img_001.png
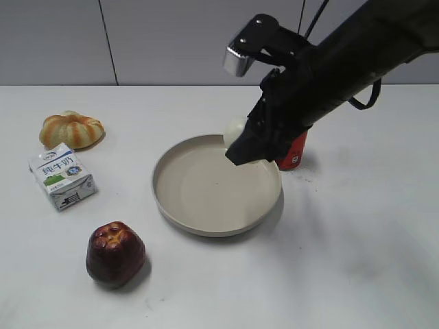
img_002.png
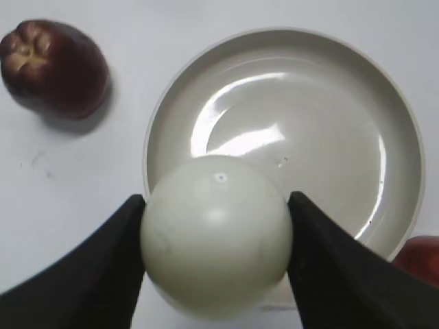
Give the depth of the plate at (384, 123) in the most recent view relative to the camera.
Roughly 26.0 cm.

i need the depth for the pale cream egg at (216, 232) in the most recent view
Roughly 9.2 cm.

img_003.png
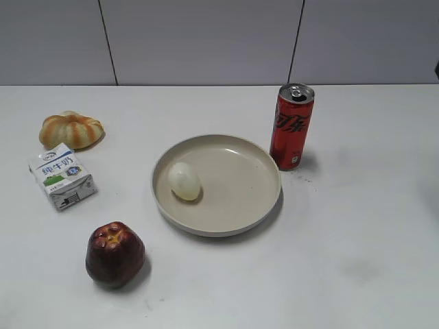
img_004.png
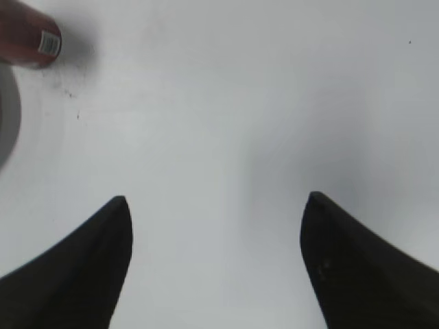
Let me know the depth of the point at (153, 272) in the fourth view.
Roughly 35.8 cm.

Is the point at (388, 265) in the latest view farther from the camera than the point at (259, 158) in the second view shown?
No.

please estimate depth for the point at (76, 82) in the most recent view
Roughly 32.3 cm.

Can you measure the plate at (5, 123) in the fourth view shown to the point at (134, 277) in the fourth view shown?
Roughly 20.1 cm.

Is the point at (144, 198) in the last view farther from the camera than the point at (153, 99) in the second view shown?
Yes.

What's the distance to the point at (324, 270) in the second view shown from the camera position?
Roughly 8.4 cm.

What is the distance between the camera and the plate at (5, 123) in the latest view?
Roughly 32.9 cm.

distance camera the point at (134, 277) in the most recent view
Roughly 35.9 cm.

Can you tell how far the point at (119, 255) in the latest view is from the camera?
Roughly 10.6 cm.

